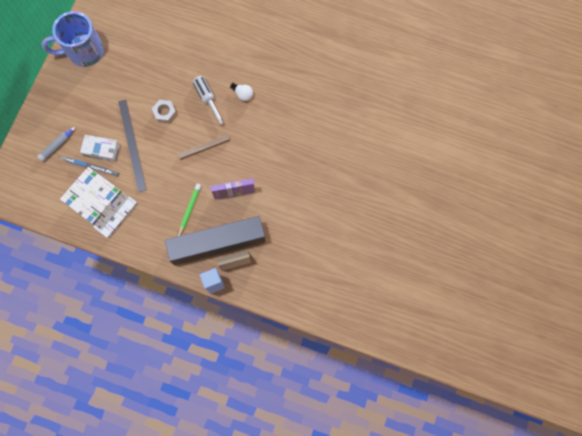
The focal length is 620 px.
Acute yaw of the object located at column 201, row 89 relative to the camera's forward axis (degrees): 32
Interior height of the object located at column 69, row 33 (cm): 7.4
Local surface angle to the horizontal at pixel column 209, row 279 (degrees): 1
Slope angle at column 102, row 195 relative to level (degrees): 11
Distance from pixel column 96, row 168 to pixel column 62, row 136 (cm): 9.1
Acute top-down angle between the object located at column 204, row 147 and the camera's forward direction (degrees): 63
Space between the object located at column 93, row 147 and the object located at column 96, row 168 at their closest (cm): 1.1
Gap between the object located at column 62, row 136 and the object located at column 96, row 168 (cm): 1.1
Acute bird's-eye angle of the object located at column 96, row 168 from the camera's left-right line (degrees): 17
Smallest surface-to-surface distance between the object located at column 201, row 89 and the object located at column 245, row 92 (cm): 3.4
